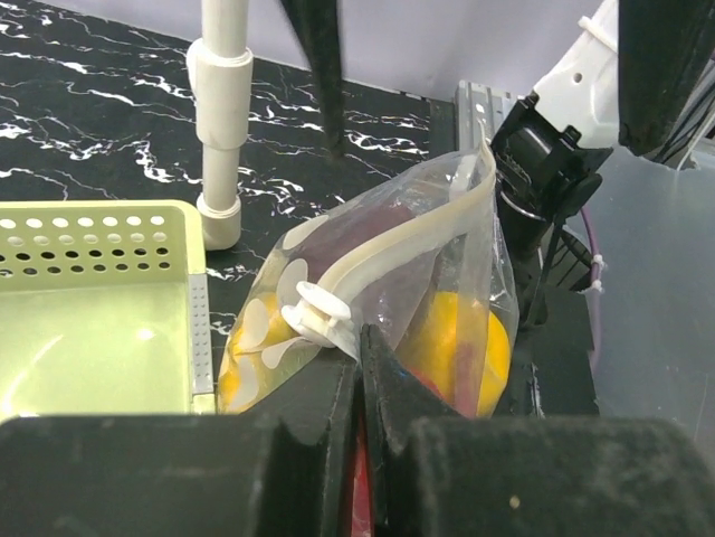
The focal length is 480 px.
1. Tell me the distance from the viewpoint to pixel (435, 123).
About 0.614 m from the camera.
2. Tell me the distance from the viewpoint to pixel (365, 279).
About 0.152 m from the camera.
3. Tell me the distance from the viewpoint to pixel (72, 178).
About 0.434 m from the camera.
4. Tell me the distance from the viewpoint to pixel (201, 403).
About 0.249 m from the camera.
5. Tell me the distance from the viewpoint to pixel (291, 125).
About 0.547 m from the camera.
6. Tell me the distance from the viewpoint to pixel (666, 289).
About 0.502 m from the camera.
